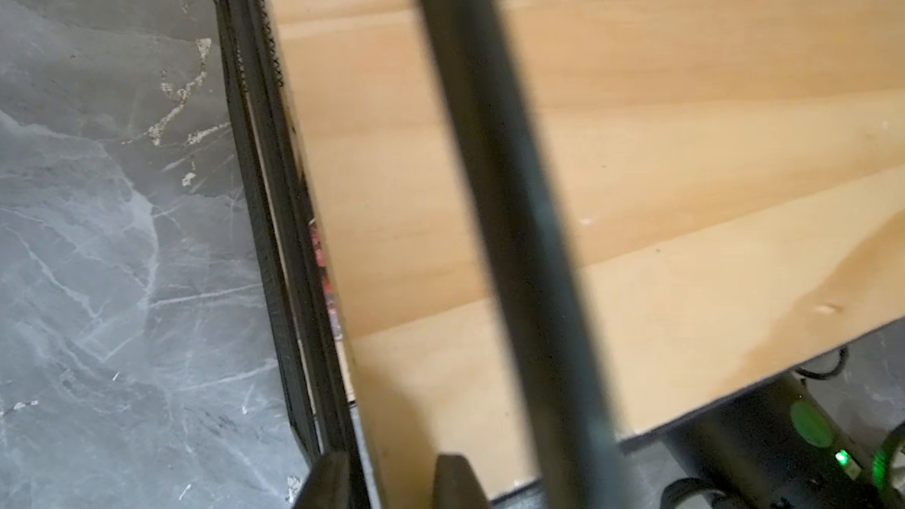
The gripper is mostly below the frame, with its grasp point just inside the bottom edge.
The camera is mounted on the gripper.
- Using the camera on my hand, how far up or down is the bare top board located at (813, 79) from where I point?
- 5.2 cm up.
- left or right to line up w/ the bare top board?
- Right.
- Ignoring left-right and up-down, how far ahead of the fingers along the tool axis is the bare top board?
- 7.6 cm.
